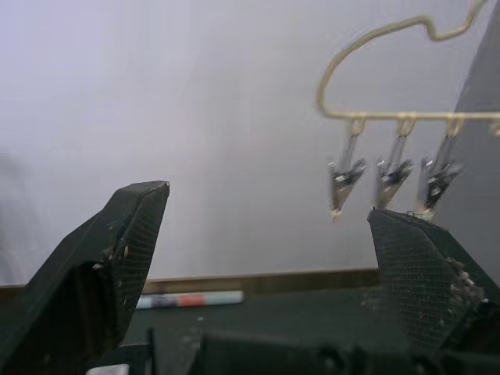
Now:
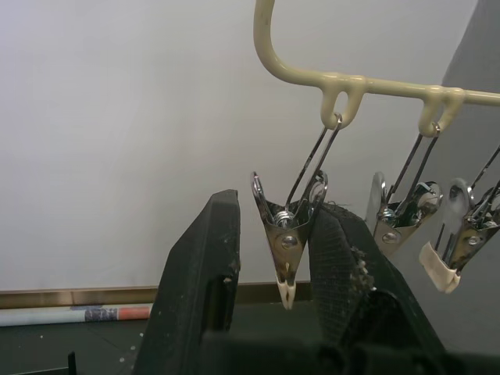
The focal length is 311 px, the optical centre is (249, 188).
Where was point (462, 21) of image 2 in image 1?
out of view
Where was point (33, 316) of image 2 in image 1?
hidden
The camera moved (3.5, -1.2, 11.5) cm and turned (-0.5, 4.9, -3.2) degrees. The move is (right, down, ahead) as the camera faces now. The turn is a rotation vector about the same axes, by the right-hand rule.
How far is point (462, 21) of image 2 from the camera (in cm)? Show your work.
Same point in image 1: out of view, so can't triangulate
Depth by eye: about 72.7 cm
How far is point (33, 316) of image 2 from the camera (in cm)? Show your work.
Same point in image 1: hidden, so can't triangulate
Depth by eye: about 82.7 cm
